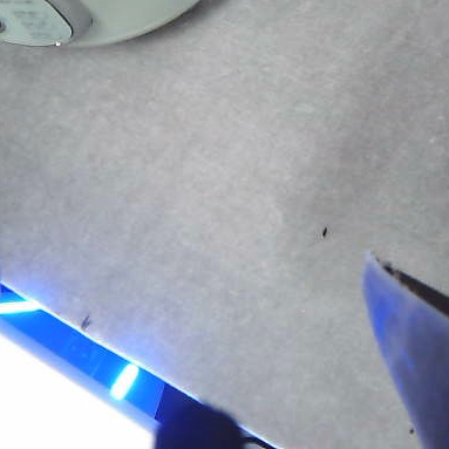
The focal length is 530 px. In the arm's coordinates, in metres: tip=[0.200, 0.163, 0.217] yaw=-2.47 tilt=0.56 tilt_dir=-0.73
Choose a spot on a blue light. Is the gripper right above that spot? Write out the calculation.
Blue light: at (121, 387)
Where the gripper would land: (223, 263)
Gap right in the picture: about -0.005 m
Gap up in the picture: about -0.015 m
Picture right, in the arm's axes = (cos(yaw), sin(yaw)) = (cos(-2.47), sin(-2.47)) = (-0.783, -0.622)
Picture up, in the arm's axes = (-sin(yaw), cos(yaw)) = (0.622, -0.783)
Move = gap right * picture right + gap up * picture up = -0.005 * (-0.783, -0.622) + (-0.015) * (0.622, -0.783) = (-0.005, 0.015) m
Goal = tip + move = (0.200, 0.163) + (-0.005, 0.015) = (0.195, 0.178) m
Distance to move = sqrt((-0.005)^2 + 0.015^2) = 0.016 m
Lined up (within 0.02 m)? 0.016 < 0.02, so yes
